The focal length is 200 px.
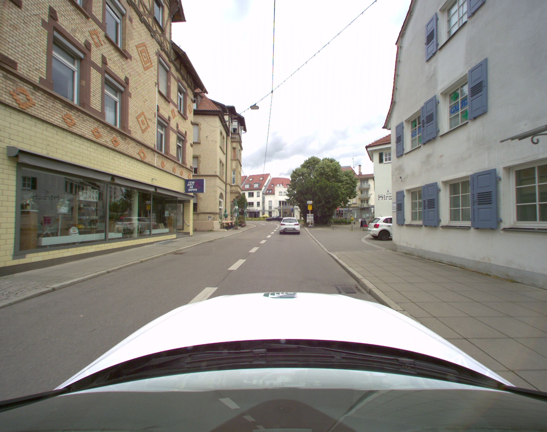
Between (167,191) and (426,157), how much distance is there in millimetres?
11930

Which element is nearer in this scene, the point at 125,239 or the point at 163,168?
the point at 125,239

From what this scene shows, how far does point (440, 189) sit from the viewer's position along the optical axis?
6.24 m

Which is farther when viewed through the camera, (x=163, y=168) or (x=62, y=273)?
(x=163, y=168)

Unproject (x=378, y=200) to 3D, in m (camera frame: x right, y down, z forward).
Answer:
(9.67, -1.34, 19.54)

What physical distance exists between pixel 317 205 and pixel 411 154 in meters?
16.9

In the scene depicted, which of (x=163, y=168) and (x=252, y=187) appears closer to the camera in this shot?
(x=163, y=168)

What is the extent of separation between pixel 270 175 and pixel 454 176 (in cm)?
6797

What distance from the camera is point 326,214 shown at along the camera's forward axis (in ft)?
81.9

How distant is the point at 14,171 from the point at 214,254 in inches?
224

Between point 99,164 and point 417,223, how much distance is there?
11637 mm

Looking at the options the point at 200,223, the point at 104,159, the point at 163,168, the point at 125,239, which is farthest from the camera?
the point at 200,223

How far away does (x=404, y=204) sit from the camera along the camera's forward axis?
7.98m

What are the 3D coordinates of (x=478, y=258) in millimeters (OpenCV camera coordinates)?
(4974, 1068, 5070)

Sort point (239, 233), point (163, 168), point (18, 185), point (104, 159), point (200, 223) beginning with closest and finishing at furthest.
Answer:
point (18, 185), point (104, 159), point (163, 168), point (239, 233), point (200, 223)

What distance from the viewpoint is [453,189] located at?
623 centimetres

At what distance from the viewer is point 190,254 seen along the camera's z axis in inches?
325

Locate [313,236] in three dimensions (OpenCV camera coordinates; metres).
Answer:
(2.78, 1.60, 15.59)

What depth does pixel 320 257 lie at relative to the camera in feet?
25.3

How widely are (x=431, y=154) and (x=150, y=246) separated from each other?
38.3ft

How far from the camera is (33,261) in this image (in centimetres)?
538

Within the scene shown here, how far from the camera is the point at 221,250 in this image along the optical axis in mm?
9368

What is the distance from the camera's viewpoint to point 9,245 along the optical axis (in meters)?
4.91
